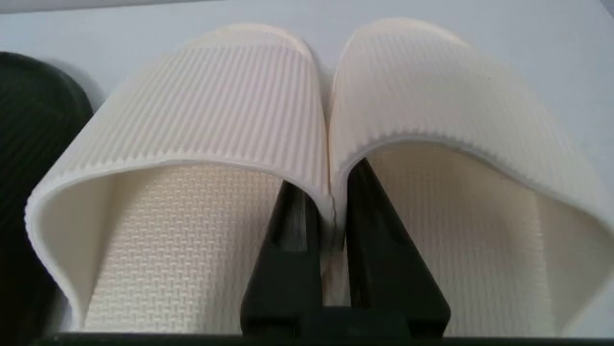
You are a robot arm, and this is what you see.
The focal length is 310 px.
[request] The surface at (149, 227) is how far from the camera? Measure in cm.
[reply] 13 cm
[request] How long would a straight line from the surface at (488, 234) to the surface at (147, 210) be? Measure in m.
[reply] 0.15 m
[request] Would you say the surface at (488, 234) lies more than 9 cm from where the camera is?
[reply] yes
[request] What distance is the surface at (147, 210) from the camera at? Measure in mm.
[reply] 137 mm
